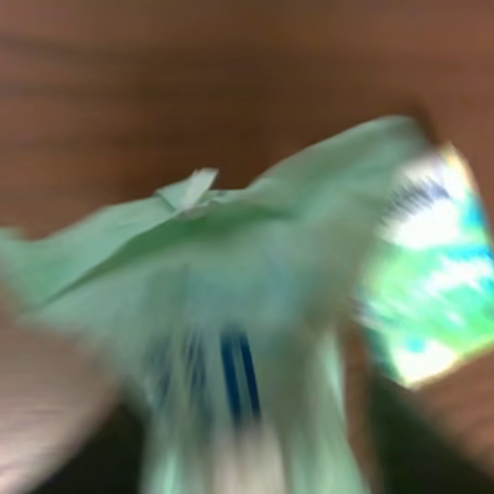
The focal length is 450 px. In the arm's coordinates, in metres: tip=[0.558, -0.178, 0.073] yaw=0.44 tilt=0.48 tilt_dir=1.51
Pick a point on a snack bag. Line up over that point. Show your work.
Snack bag: at (196, 281)
Going straight down, the gripper lands at: (197, 337)
Gap right in the image ≈ -0.002 m
Gap up in the image ≈ 0.022 m
Image right, in the arm's axes = (cos(yaw), sin(yaw)) = (cos(0.44), sin(0.44)) = (0.905, 0.426)
Image up, in the arm's axes = (-sin(yaw), cos(yaw)) = (-0.426, 0.905)
Move = gap right * image right + gap up * image up = -0.002 * (0.905, 0.426) + 0.022 * (-0.426, 0.905) = (-0.011, 0.019) m
Goal = tip + move = (0.558, -0.178) + (-0.011, 0.019) = (0.547, -0.159) m
Distance to move = sqrt((-0.011)^2 + 0.019^2) = 0.022 m
Lined up before the move (within 0.02 m)? 0.022 >= 0.02, so no
